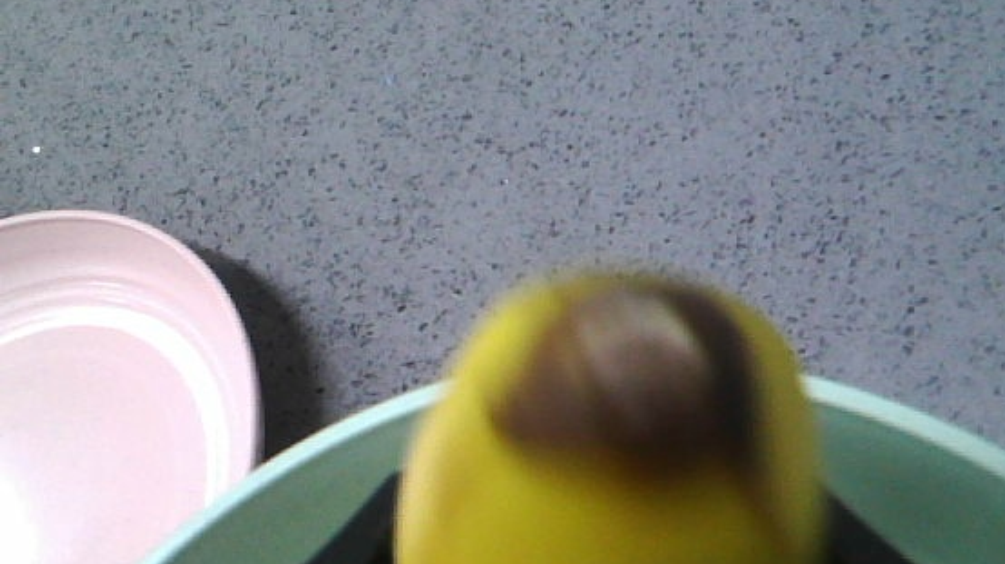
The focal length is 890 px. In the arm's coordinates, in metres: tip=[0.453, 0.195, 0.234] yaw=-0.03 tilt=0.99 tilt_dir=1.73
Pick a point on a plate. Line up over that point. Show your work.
Plate: at (127, 361)
Where the gripper would land: (592, 529)
Offset right in the image ≈ -0.169 m
Offset up in the image ≈ 0.101 m
Image right, in the arm's axes = (cos(yaw), sin(yaw)) = (cos(-0.03), sin(-0.03)) = (1.000, -0.030)
Image up, in the arm's axes = (-sin(yaw), cos(yaw)) = (0.030, 1.000)
Move = offset right × image right + offset up × image up = -0.169 × (1.000, -0.030) + 0.101 × (0.030, 1.000) = (-0.166, 0.106) m
New position = tip + move = (0.453, 0.195) + (-0.166, 0.106) = (0.287, 0.301) m
Length of the move = √((-0.166)² + 0.106²) = 0.197 m
Lined up before moving (within 0.02 m)? 0.197 ≥ 0.02, so no
